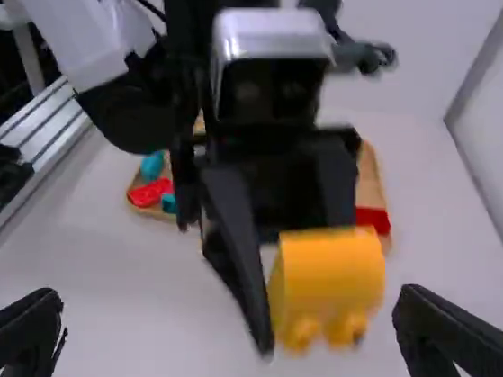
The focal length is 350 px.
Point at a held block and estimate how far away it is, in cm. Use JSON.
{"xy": [330, 282], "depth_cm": 10.6}
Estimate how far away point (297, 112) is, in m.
0.16
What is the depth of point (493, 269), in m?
0.47
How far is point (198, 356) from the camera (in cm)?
36.4
